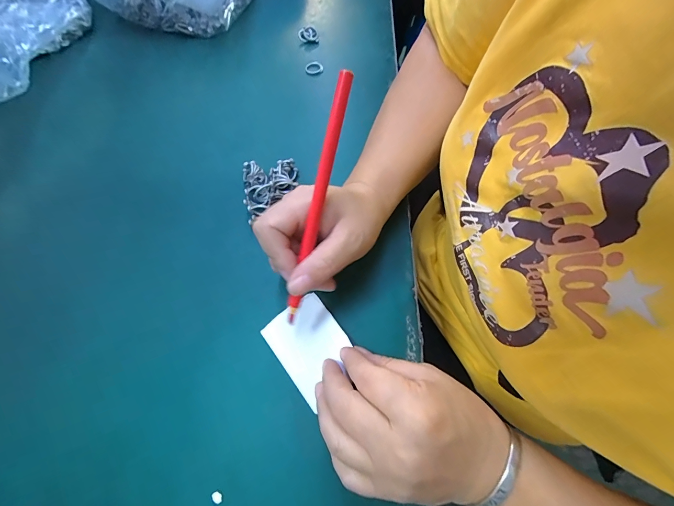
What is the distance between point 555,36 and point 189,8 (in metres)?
0.427

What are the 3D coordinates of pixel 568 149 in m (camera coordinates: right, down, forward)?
(0.121, -0.054, 0.169)

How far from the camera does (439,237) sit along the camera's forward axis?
349mm

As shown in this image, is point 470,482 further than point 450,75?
No

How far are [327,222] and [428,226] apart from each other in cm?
19.4

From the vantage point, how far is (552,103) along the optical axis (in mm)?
172

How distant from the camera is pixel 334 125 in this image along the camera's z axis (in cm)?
19.6

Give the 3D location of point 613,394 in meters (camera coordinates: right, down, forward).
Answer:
(0.117, 0.060, 0.136)

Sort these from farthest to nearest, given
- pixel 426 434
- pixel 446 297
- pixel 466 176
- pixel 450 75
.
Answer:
pixel 446 297
pixel 450 75
pixel 466 176
pixel 426 434

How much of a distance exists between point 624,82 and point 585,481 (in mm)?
216

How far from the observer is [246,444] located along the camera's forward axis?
225 mm

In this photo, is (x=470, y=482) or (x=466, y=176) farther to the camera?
(x=466, y=176)

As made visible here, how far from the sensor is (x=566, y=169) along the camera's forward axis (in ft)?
0.536

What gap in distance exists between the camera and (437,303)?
1.162 ft

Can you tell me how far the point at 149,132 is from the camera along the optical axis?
391 millimetres

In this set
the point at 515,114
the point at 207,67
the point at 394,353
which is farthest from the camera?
the point at 207,67

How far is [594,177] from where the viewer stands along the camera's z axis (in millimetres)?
149

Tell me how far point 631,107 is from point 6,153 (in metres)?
0.521

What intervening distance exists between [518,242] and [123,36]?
564 mm

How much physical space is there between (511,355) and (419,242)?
0.199m

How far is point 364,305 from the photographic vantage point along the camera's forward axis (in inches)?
10.62

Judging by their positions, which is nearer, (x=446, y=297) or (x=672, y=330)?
(x=672, y=330)

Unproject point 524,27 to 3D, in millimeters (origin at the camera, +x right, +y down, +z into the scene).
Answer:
(101, -121, 173)
